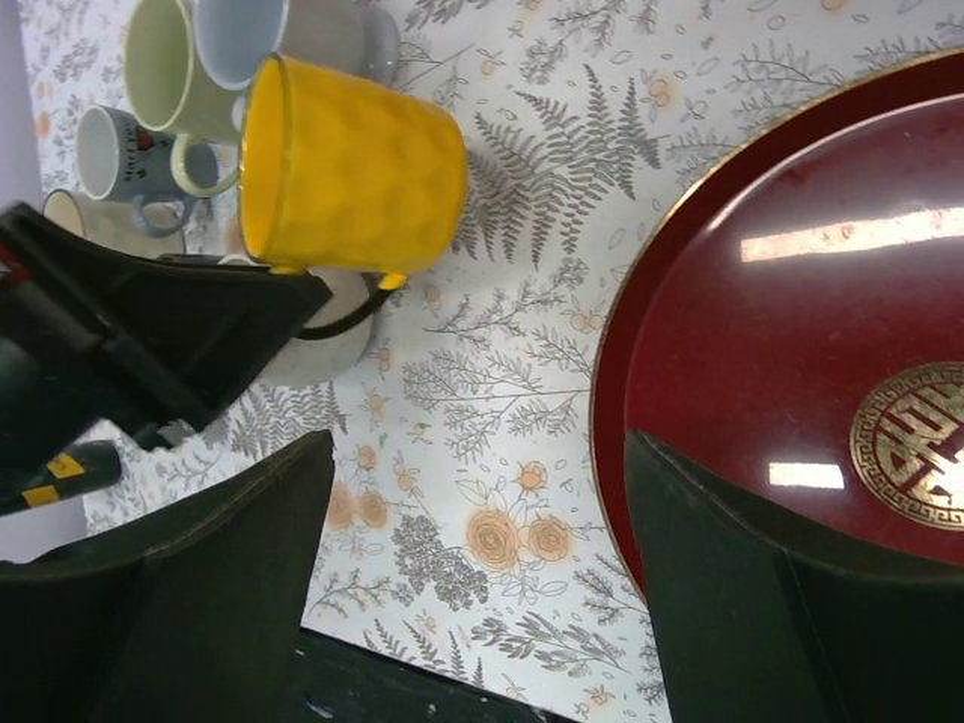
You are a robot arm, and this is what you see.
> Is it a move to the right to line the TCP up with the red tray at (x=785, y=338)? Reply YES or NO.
YES
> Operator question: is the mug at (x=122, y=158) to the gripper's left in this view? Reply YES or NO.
YES
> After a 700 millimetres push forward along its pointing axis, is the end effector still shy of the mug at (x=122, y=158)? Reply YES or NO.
NO
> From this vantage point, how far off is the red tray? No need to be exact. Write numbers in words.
two hundred seventy-one millimetres
